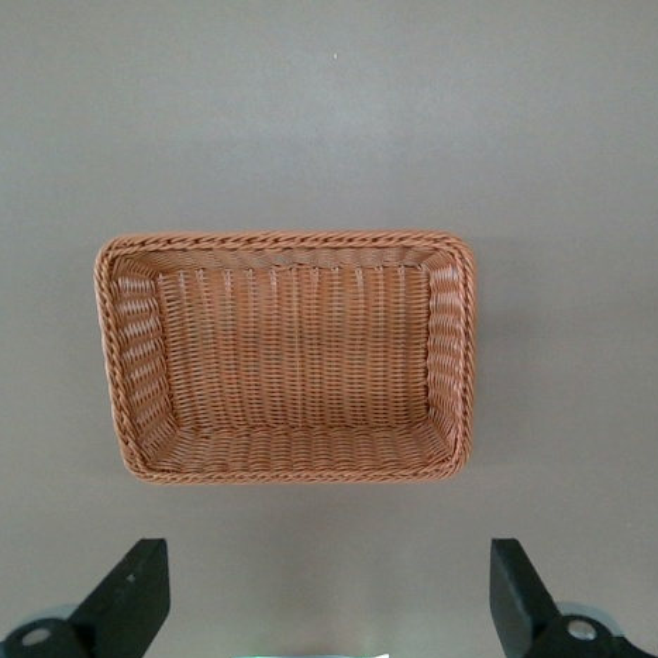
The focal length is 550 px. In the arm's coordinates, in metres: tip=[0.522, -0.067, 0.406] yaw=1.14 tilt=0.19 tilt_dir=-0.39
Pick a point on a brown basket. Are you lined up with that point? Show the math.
Brown basket: at (271, 355)
Spot straight below the gripper: (351, 297)
Error right in the image ≈ -0.083 m
Error up in the image ≈ -0.058 m
Image right, in the arm's axes = (cos(yaw), sin(yaw)) = (cos(1.14), sin(1.14)) = (0.418, 0.909)
Image up, in the arm's axes = (-sin(yaw), cos(yaw)) = (-0.909, 0.418)
Move = error right × image right + error up × image up = -0.083 × (0.418, 0.909) + (-0.058) × (-0.909, 0.418) = (0.018, -0.100) m
New position = tip + move = (0.522, -0.067) + (0.018, -0.100) = (0.540, -0.167) m
Distance to move = √(0.018² + (-0.100)²) = 0.102 m
Lined up (within 0.02 m)? 0.102 ≥ 0.02, so no
